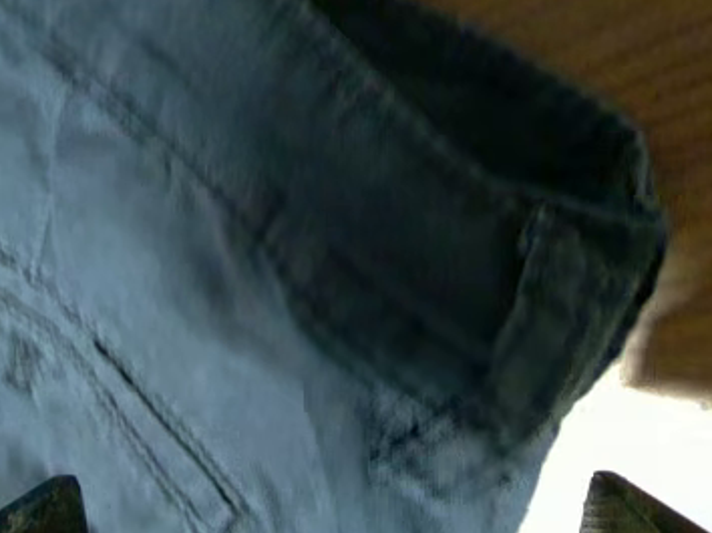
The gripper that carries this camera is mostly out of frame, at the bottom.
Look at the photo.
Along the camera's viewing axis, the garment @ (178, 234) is 11.6 centimeters out.
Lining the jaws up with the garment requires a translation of 2.7 centimeters to the left and 3.2 centimeters up.
